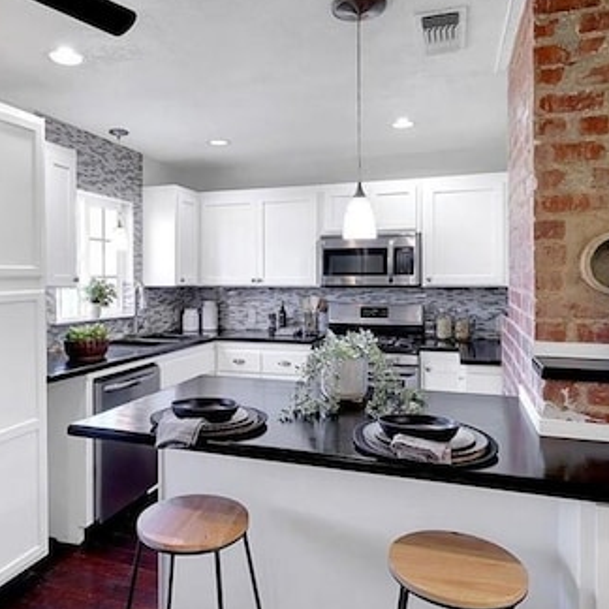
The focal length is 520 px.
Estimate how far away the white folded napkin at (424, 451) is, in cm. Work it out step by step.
Edges: (390, 444), (451, 455)
Physical size: about 15.9 cm
Size in pixels = sqrt((451 - 390)^2 + (455 - 444)^2) = 62 px
Depth = focal length * physical size / size in pixels = 520 * 15.9 / 62 = 133.4 cm
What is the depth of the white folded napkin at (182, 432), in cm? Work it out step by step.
Edges: (155, 426), (204, 425)
Physical size: about 14.4 cm
Size in pixels = sqrt((204 - 155)^2 + (426 - 425)^2) = 49 px
Depth = focal length * physical size / size in pixels = 520 * 14.4 / 49 = 152.8 cm
